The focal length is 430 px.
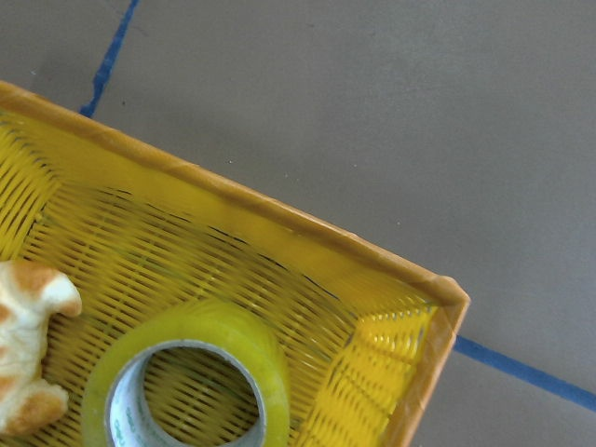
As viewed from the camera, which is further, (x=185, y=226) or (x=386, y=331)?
(x=185, y=226)

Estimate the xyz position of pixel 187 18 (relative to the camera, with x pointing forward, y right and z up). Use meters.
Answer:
(0.293, -0.076, 0.139)

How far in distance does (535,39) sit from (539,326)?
18.9cm

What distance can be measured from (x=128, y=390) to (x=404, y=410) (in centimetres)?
15.3

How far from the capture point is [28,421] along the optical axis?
0.24 metres

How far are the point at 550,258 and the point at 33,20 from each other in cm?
38.2

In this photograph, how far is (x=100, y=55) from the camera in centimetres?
29.3

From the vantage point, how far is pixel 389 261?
21.4 cm

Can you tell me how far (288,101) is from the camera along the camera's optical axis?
28.8cm

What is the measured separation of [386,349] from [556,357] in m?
0.12

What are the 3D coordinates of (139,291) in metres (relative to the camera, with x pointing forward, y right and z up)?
(0.277, -0.103, -0.044)

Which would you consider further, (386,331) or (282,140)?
(282,140)

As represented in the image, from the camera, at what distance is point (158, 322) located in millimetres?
227

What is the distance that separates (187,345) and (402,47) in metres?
0.23

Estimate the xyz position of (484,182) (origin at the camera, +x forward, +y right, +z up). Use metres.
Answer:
(0.282, 0.122, 0.026)

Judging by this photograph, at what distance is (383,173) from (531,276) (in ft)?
0.38

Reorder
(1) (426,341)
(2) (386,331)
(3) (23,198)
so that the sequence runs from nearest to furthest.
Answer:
(1) (426,341), (2) (386,331), (3) (23,198)

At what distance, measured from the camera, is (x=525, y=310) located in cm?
27.6

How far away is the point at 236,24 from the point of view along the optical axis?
29.2cm

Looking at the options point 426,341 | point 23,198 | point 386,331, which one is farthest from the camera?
point 23,198

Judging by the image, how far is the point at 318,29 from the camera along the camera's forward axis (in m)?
0.29

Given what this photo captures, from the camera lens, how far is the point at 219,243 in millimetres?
275

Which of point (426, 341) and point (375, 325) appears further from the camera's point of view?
point (375, 325)
